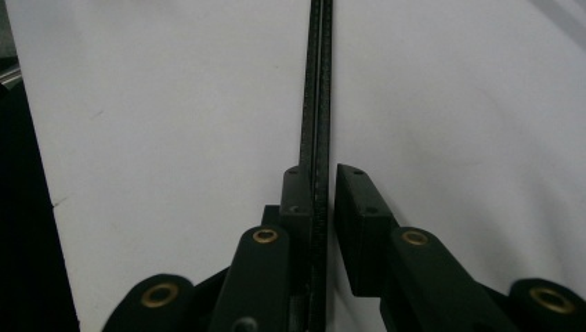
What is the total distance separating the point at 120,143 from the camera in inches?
5.46

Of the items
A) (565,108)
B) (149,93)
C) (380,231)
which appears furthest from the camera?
(149,93)

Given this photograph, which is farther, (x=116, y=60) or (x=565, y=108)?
(x=116, y=60)

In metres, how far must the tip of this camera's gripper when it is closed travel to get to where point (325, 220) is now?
0.022

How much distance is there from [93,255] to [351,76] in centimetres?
13.3

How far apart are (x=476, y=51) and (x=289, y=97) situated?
3.38 inches

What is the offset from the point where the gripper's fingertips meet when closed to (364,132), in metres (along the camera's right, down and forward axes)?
(0.021, -0.021, 0.014)

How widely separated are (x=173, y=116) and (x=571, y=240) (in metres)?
0.164

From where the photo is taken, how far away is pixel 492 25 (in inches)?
5.40

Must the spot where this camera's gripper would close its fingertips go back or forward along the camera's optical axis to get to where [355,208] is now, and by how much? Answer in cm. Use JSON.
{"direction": "back", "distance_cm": 3.8}

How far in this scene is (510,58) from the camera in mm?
130

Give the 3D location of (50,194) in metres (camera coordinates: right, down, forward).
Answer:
(-0.109, 0.013, 0.134)

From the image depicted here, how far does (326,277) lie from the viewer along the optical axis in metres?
0.090

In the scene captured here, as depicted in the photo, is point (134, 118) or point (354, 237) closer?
point (354, 237)

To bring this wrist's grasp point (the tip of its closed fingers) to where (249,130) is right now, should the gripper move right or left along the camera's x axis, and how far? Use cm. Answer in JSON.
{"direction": "left", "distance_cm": 2.8}

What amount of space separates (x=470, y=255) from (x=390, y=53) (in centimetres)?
9.2

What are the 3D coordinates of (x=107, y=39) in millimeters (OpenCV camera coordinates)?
(-101, -69, 163)

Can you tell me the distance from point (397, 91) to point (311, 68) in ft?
0.131

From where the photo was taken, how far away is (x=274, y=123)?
133 millimetres

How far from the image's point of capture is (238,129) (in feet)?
0.439

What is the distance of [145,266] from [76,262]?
0.030 metres

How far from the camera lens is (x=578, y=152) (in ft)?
0.372

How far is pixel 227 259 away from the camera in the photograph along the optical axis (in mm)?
115

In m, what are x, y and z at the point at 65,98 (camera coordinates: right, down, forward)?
(-0.116, -0.034, 0.152)

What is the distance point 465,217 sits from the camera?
110 mm

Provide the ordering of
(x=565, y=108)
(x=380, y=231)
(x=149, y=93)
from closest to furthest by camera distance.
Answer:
1. (x=380, y=231)
2. (x=565, y=108)
3. (x=149, y=93)

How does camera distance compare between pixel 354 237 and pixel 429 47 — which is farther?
pixel 429 47
